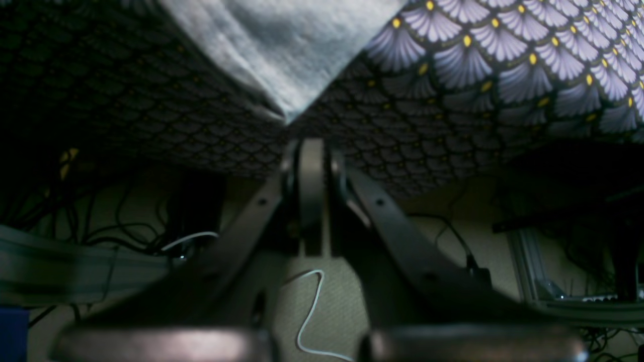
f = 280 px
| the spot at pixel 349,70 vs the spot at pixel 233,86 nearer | the spot at pixel 233,86 |
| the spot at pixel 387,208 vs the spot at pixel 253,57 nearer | the spot at pixel 387,208 |
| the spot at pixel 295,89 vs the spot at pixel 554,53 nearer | the spot at pixel 295,89 |
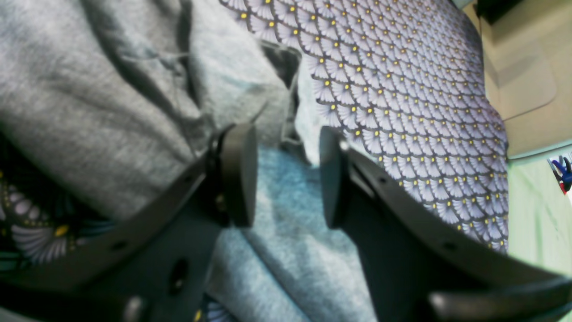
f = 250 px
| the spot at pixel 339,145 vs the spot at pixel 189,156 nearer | the spot at pixel 339,145 |
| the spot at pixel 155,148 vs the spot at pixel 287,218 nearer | the spot at pixel 155,148 |
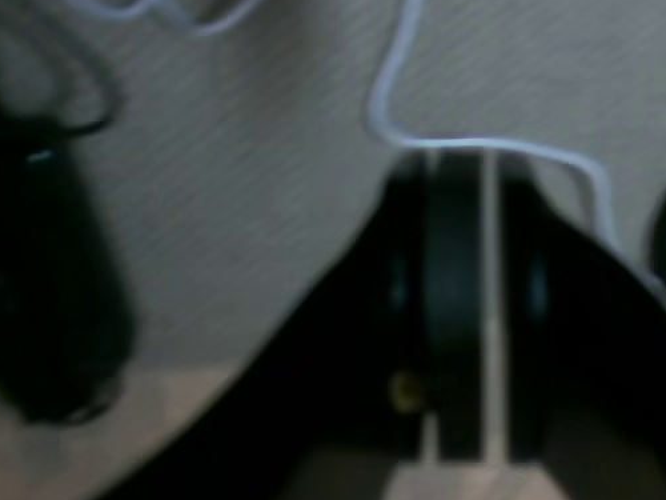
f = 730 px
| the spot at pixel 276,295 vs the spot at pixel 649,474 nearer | the spot at pixel 649,474 |
